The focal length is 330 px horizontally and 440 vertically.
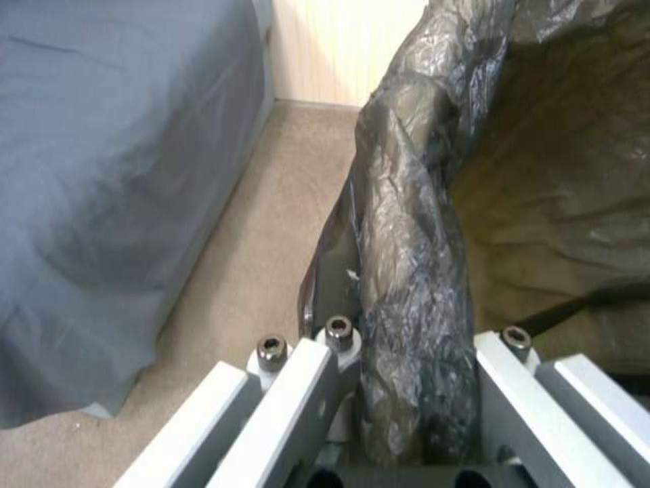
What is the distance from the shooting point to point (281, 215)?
2.494ft

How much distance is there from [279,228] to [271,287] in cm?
12.2

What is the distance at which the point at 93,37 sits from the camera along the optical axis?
60.1 cm

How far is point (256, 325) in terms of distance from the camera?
0.611 meters

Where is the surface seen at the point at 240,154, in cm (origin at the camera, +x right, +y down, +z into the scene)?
(-18.7, -15.3, 72.1)

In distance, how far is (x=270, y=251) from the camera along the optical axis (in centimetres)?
70.4

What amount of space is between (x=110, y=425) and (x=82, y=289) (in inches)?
9.74

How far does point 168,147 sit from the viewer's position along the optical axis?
50.0cm

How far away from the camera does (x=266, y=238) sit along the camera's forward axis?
724 millimetres

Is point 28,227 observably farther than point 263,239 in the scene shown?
No

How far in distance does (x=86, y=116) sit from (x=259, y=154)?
1.496 feet

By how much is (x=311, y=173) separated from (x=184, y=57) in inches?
14.06

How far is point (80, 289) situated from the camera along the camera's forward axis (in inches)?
14.69

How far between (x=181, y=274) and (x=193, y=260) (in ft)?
0.122

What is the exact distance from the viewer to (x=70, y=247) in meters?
0.368

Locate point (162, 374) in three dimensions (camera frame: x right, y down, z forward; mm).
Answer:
(-283, 162, 572)

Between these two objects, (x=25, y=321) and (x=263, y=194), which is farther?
(x=263, y=194)

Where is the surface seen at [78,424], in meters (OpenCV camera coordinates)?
(-0.399, 0.212, 0.534)

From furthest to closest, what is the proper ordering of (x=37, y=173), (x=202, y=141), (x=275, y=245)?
1. (x=275, y=245)
2. (x=202, y=141)
3. (x=37, y=173)

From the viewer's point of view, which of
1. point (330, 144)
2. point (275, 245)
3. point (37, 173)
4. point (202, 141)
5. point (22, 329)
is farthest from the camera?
point (330, 144)

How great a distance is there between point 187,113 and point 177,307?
0.279 m

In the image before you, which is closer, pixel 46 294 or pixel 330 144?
pixel 46 294

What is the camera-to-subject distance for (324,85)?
3.110 feet
